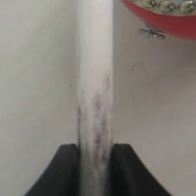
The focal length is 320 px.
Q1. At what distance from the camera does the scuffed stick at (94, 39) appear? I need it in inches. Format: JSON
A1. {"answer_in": 4.1}

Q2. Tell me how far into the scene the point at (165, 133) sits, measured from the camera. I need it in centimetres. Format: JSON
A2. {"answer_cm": 28.0}

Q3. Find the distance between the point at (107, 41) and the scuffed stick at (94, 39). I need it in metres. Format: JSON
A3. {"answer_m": 0.005}

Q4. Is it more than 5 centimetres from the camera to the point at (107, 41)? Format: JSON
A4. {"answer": true}

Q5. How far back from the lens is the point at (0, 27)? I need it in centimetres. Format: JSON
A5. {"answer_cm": 37.9}

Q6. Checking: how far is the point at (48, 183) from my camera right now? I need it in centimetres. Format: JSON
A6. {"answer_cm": 8.8}

